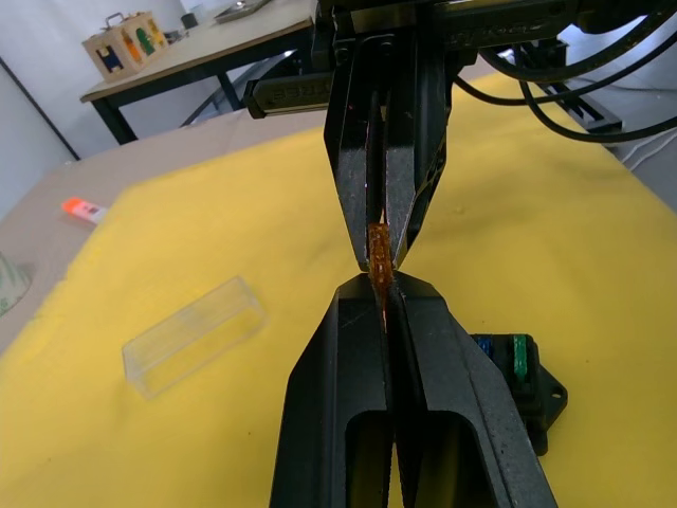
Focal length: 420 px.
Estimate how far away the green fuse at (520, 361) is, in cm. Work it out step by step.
Real size ~ 1.9 cm
Edge pixels: (520, 334), (520, 382)
Size in the image = 382 - 334 = 48 px
Distance from the camera = focal length * real size / size in the image = 420 * 1.9 / 48 = 16.6 cm
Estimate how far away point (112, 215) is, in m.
0.48
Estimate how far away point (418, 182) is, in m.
0.10
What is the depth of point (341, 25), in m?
0.13
